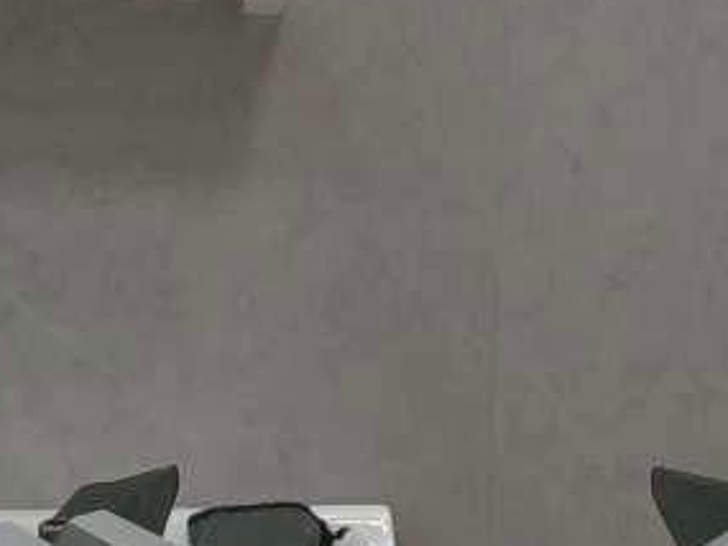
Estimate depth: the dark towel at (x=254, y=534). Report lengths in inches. Approximately 27.2 inches.
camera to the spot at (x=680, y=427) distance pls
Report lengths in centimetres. Maybe 79.2 centimetres.
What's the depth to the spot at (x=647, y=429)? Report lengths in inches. Depth: 31.1 inches.
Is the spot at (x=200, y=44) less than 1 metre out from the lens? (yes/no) Yes
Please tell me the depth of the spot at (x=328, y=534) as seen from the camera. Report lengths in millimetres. The depth is 711 millimetres.
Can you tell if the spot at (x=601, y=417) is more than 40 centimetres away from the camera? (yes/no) Yes
